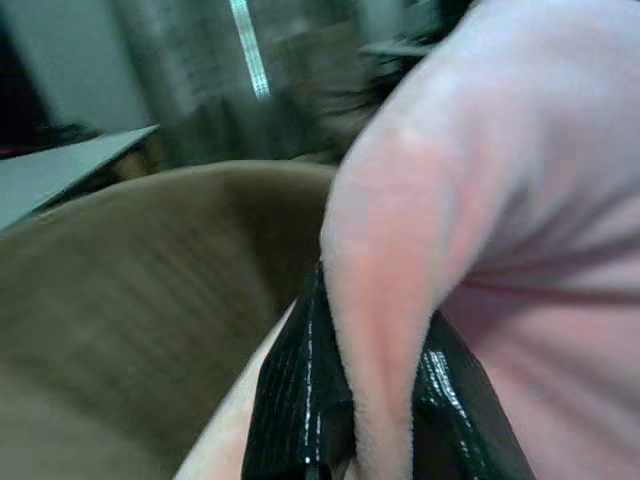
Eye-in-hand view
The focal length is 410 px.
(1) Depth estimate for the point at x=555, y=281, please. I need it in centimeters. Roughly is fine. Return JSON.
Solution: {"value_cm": 10}
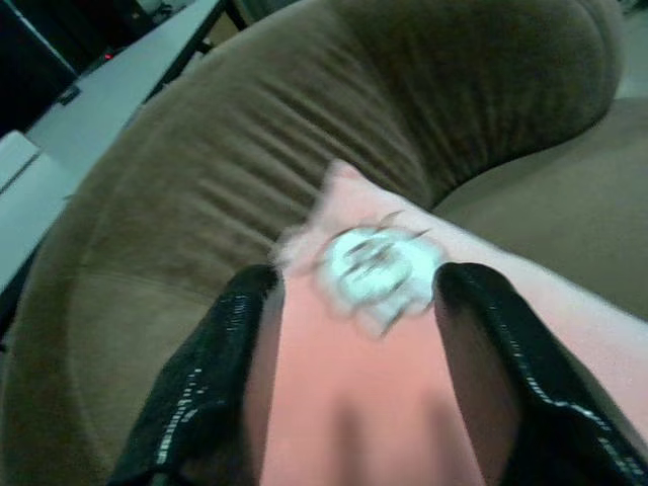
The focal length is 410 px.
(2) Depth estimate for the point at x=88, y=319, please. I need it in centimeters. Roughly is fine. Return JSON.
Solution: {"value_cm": 39}
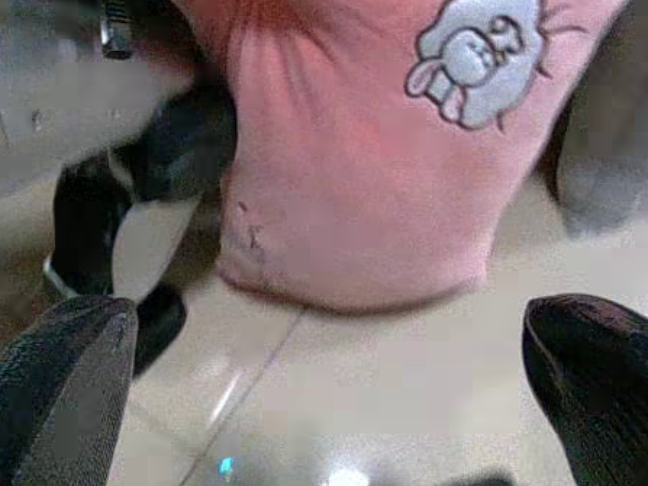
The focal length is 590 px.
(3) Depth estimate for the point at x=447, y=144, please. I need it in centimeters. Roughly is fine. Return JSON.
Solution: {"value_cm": 39}
